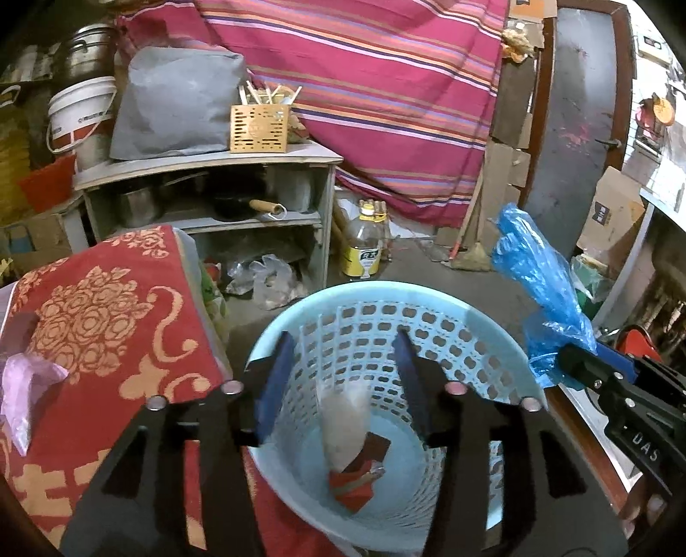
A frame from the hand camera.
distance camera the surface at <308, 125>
The depth is 888 millimeters.
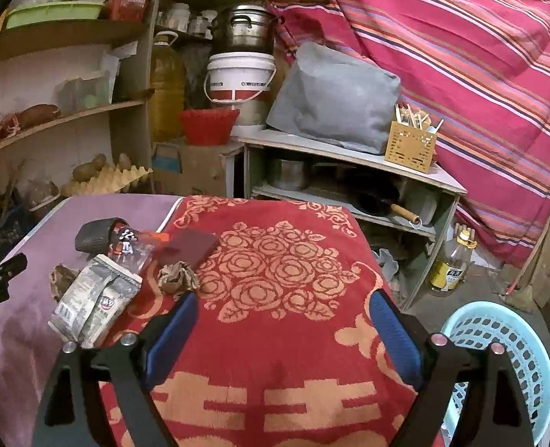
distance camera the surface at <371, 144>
The depth is 705 millimeters.
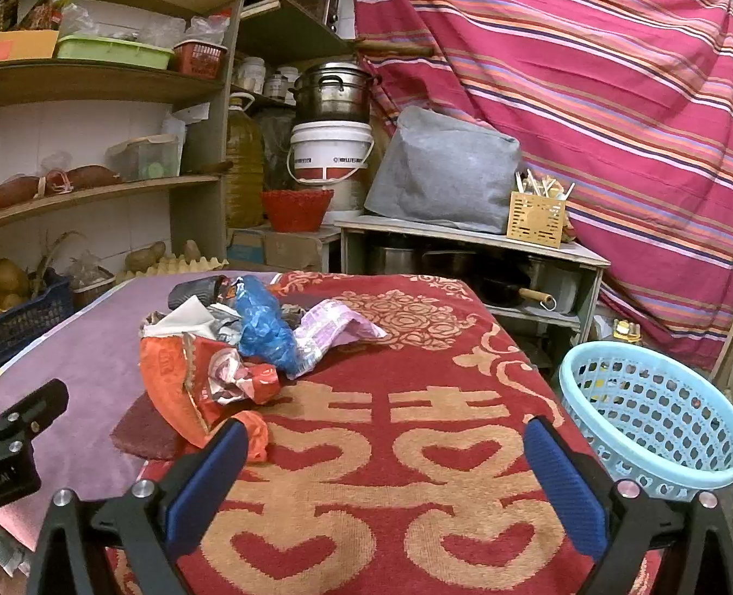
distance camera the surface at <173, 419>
The depth is 206 millimeters.
